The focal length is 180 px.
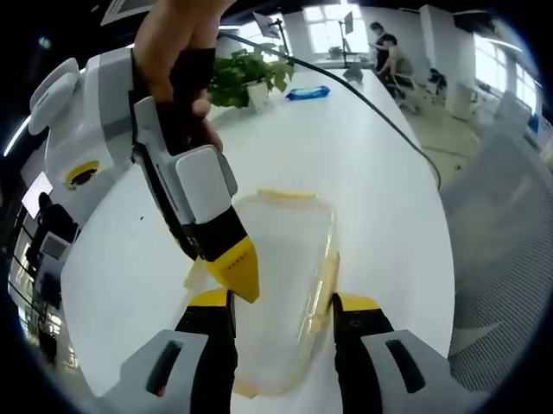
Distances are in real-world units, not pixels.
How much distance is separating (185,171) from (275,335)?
6.76 inches

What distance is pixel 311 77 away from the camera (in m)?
1.101

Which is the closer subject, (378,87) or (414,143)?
(414,143)

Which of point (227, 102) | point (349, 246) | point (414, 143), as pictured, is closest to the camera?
point (349, 246)

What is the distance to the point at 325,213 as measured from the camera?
0.246 m

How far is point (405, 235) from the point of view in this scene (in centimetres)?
19.3

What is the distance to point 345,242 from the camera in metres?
0.210

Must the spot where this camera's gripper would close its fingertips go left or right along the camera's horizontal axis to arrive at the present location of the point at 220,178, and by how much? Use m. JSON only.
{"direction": "left", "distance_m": 0.025}

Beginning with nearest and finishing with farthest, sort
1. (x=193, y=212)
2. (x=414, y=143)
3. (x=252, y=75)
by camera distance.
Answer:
1. (x=193, y=212)
2. (x=414, y=143)
3. (x=252, y=75)

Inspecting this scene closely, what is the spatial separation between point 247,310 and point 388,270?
16.3cm

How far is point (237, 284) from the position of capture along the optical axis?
0.098 m

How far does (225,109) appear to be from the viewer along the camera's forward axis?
870 mm

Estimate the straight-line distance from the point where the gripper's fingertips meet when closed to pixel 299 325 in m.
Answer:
0.078

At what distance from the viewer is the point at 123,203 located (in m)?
0.447

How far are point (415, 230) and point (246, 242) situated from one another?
0.216 metres

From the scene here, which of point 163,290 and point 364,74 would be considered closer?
point 163,290

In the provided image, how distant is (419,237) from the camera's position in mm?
185

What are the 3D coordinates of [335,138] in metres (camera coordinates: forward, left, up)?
(0.380, -0.121, 0.155)

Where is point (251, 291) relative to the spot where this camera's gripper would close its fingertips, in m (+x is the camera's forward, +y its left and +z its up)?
(-0.019, 0.017, -0.002)

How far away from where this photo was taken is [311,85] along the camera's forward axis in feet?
2.749

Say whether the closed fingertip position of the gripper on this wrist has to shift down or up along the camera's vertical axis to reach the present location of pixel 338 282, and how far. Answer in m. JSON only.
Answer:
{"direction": "down", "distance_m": 0.031}

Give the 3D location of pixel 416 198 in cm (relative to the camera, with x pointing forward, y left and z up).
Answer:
(22.4, -20.5, 1.3)

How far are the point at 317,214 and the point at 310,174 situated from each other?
0.090m

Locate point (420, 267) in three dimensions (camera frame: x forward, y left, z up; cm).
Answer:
(16.0, -16.1, -7.1)

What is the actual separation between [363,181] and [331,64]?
3673 mm

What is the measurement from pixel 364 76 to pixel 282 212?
128.4cm

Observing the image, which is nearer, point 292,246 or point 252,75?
point 292,246
